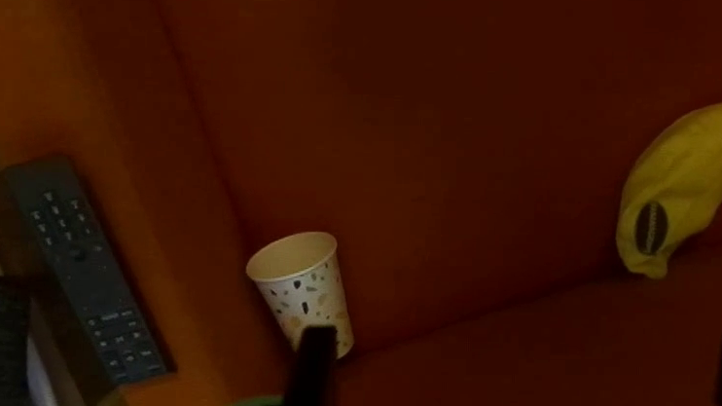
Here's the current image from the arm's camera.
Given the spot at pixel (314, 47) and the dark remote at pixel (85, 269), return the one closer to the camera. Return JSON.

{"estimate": "dark remote at pixel (85, 269)"}

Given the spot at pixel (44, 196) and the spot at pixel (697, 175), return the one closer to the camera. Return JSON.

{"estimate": "spot at pixel (44, 196)"}

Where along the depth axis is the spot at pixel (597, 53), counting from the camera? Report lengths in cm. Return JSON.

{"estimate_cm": 67.5}

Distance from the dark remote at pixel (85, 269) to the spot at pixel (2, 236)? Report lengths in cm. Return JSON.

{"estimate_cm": 33.8}

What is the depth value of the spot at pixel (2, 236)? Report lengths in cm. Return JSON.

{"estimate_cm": 77.1}

